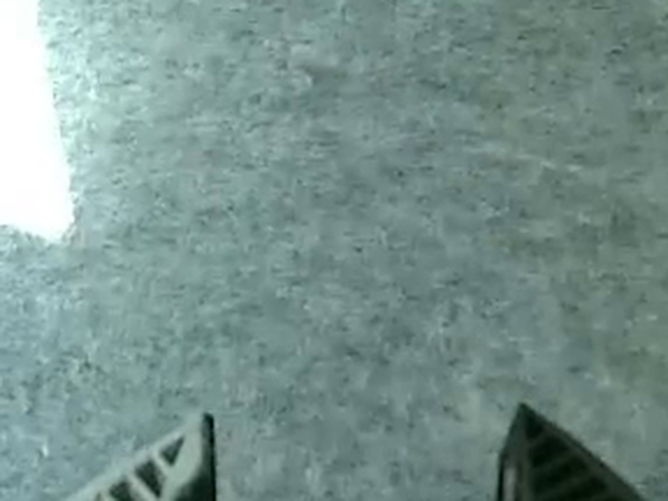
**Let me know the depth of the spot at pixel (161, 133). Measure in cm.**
26.6

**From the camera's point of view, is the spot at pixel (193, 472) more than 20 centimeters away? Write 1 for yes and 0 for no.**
0

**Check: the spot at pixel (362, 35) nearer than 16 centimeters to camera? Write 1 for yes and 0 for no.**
0

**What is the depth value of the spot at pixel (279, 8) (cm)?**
29.0

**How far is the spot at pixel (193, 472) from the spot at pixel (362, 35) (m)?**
0.184

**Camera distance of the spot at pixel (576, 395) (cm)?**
20.8

